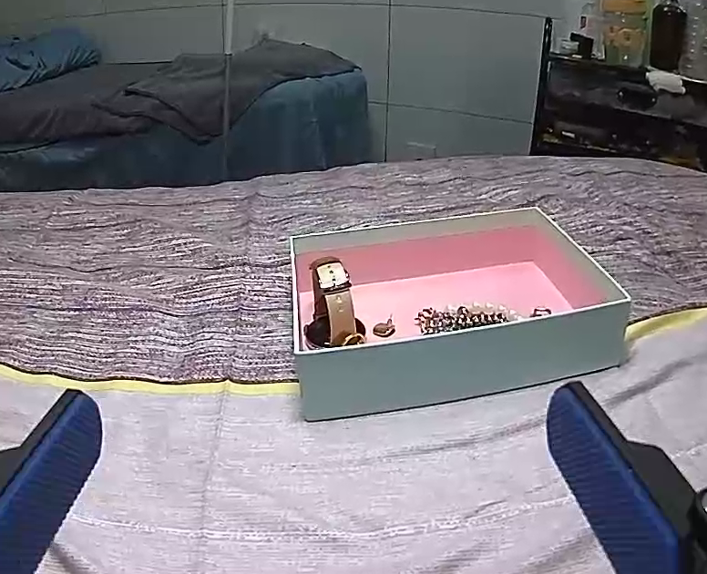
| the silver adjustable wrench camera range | Not in this picture. |
